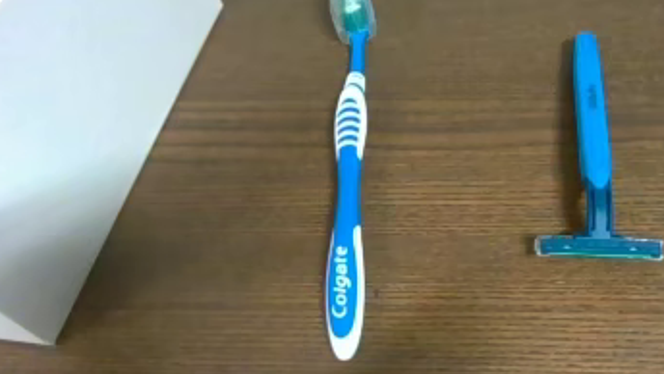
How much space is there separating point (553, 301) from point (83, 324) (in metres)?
0.169

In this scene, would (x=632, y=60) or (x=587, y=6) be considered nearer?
(x=632, y=60)

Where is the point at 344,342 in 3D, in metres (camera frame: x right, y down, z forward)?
(0.005, 0.051, 0.207)

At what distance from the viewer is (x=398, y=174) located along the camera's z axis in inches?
9.94

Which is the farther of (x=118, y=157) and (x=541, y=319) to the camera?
(x=118, y=157)

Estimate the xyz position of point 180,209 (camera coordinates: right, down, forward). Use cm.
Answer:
(-6.0, 0.9, 26.5)

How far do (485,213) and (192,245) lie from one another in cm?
11.4

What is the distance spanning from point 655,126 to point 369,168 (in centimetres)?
11.8

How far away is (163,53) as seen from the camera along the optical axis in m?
0.289

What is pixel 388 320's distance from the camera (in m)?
0.215

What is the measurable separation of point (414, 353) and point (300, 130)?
11.5 cm

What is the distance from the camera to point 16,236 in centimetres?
21.8

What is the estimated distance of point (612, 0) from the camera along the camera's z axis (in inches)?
11.41

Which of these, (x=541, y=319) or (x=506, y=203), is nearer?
(x=541, y=319)

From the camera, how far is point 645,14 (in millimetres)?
280

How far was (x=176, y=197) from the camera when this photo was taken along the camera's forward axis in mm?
269

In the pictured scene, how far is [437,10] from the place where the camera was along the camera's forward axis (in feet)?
1.013

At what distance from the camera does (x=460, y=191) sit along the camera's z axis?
9.49 inches

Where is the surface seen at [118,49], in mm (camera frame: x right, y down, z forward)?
(-82, -54, 260)

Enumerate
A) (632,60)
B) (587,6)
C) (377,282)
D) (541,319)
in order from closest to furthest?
1. (541,319)
2. (377,282)
3. (632,60)
4. (587,6)

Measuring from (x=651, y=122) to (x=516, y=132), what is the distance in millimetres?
56

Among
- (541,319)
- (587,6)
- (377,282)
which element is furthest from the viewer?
(587,6)
